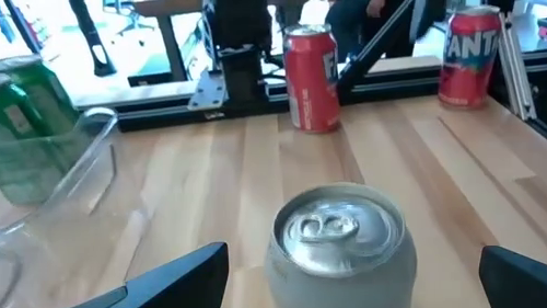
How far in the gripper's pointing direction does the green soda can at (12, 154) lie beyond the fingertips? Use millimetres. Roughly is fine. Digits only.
234
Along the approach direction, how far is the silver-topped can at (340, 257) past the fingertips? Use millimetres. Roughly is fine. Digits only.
18
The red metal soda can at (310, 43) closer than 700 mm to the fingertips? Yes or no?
Yes
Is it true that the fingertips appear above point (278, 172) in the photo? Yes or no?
No
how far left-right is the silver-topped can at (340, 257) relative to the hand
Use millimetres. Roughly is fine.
left 4
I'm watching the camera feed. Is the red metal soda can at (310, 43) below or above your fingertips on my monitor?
Above
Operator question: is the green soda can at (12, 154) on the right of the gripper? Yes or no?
No
